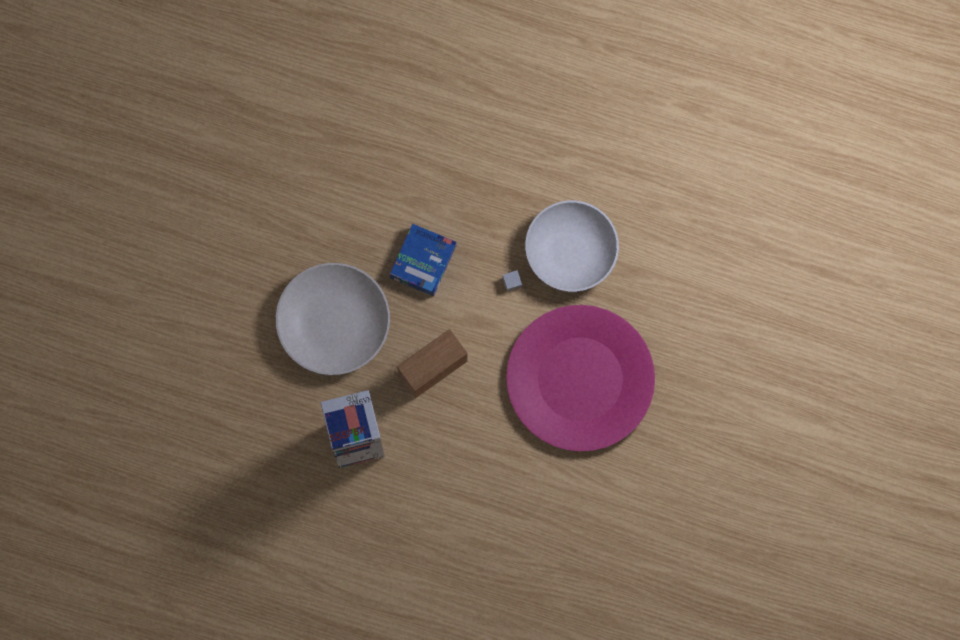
depth from camera for the bowl at (332, 318)
Answer: About 313 cm.
Checking: how far is the bowl at (332, 318) from the plate at (580, 377)?
Answer: About 38 cm.
Can you tell how far the plate at (580, 377) is from the camera?
Answer: About 312 cm.
How far are point (7, 86) and point (755, 604) from each other?
Answer: About 136 cm.
